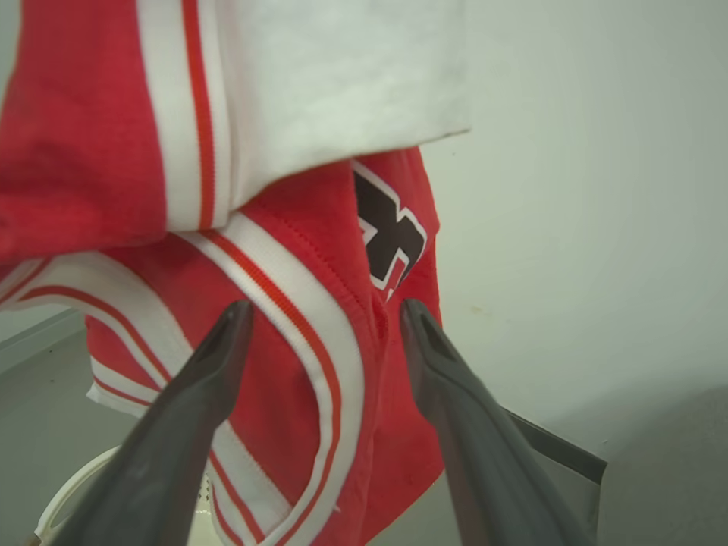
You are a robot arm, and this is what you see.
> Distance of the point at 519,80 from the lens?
0.450 metres.
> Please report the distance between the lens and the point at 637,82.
0.393 metres.
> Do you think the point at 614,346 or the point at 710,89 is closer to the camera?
The point at 710,89.
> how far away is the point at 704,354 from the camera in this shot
0.437 metres.
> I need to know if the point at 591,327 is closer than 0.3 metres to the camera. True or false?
False.
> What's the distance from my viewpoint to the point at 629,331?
0.477 metres.
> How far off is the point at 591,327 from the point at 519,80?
0.319 metres.
